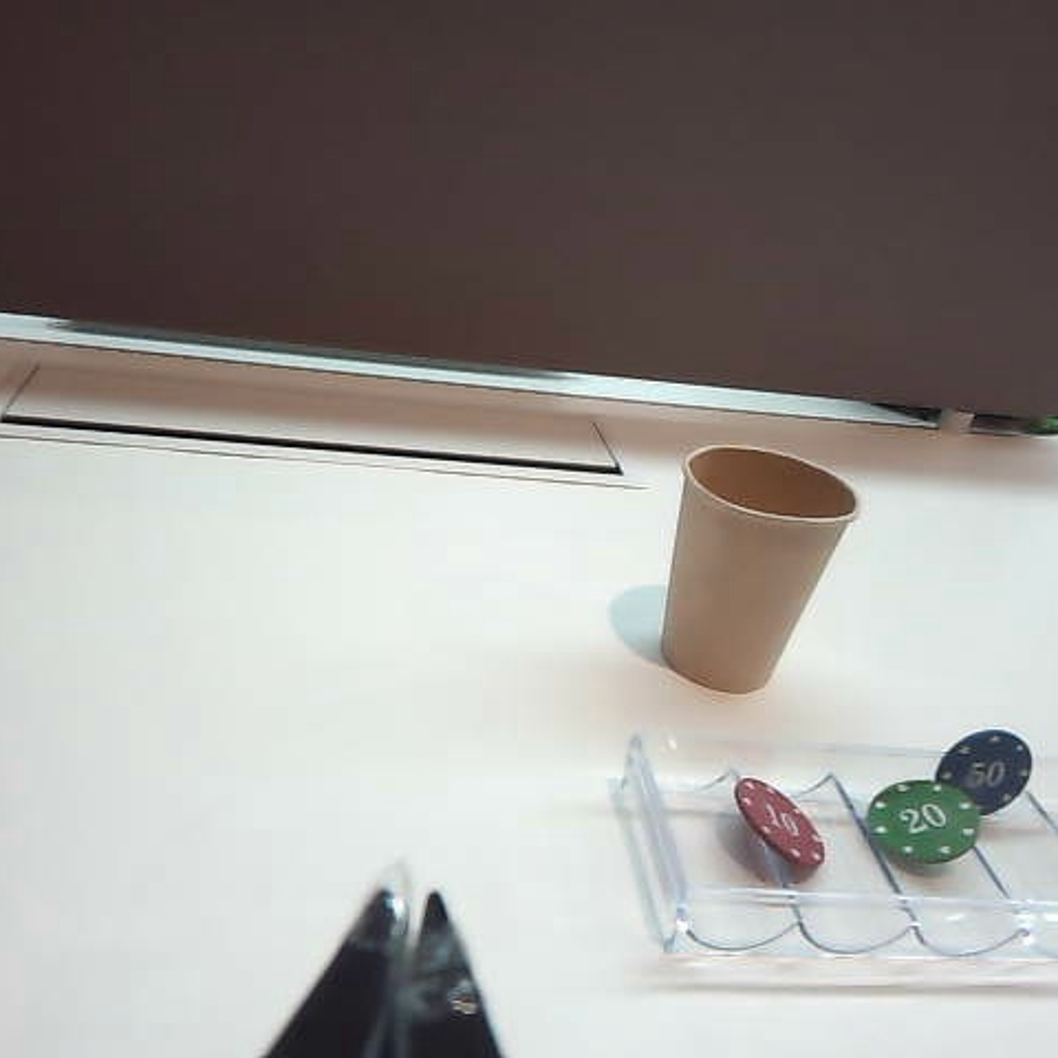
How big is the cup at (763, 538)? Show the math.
Real span ≈ 10.8 cm
Edges: (744, 691), (775, 453)
Span in pixels = √((775 − 744)² + (691 − 453)²) = 240 px
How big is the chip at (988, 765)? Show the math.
Real span ≈ 2.8 cm
Edges: (968, 794), (1011, 735)
Span in pixels = √((1011 − 968)² + (794 − 735)²) = 73 px
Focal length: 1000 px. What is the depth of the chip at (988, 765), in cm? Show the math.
Depth = focal length × real span / span in pixels = 1000 × 2.8 / 73 = 38.4 cm
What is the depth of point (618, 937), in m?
0.315
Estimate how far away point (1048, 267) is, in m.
0.738
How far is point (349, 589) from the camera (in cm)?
46.9
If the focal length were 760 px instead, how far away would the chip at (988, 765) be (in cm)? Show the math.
Depth = focal length × real span / span in pixels = 760 × 2.8 / 73 = 29.2 cm
